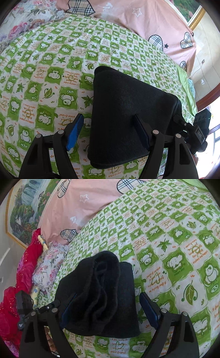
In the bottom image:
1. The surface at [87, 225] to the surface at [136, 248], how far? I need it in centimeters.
40.8 cm
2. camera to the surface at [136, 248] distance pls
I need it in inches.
6.9 in
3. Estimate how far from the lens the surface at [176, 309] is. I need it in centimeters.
6.9 cm
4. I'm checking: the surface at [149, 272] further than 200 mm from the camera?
no
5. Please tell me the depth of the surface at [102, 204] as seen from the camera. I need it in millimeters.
382 mm
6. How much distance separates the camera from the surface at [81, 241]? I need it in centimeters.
45.1 cm
